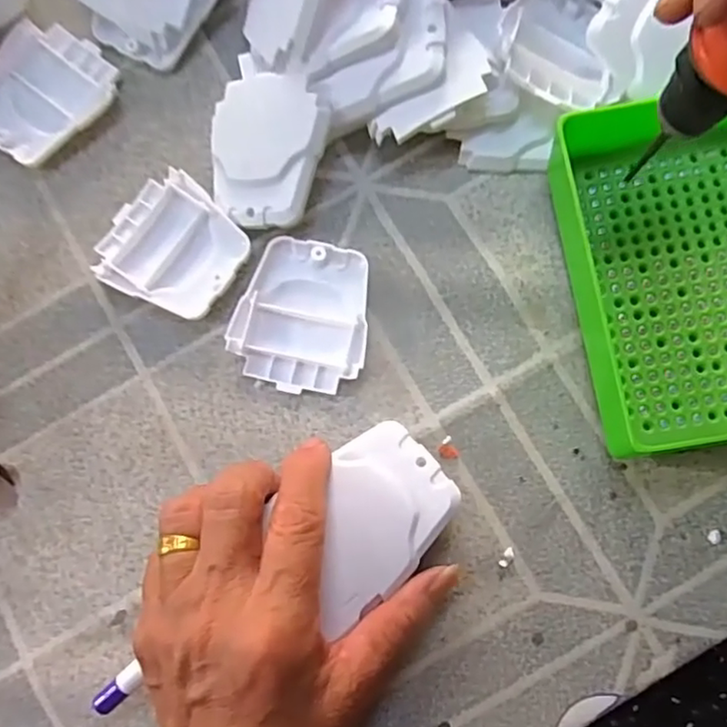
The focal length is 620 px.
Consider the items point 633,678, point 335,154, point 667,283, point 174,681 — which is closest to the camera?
point 174,681

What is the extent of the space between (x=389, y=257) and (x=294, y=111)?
7.4 cm

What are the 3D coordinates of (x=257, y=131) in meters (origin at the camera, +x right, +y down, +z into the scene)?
(-0.047, -0.103, 0.298)

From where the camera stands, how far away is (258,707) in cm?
19.6

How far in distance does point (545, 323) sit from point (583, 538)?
0.099m

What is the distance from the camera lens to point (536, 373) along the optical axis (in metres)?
0.281

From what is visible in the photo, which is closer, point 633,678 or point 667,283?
point 633,678

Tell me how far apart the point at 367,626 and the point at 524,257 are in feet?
0.589

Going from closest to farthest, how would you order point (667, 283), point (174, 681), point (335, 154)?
point (174, 681), point (667, 283), point (335, 154)

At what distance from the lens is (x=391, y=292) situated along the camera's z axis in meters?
0.294

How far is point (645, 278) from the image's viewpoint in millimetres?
274

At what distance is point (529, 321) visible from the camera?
286 mm

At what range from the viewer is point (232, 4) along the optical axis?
330 mm

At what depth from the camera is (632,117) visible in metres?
0.264

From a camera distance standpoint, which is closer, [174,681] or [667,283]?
[174,681]

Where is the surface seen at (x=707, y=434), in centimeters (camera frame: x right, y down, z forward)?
(14.8, 3.1, 25.5)

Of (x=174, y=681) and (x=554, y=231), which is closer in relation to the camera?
(x=174, y=681)

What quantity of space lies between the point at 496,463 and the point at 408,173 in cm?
14.5

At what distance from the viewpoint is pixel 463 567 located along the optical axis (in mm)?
261

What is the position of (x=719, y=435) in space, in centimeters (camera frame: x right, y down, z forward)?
(15.3, 3.1, 25.5)

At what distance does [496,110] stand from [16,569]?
11.87 inches

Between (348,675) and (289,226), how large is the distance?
195 mm

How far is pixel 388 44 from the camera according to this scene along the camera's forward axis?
28.4 centimetres
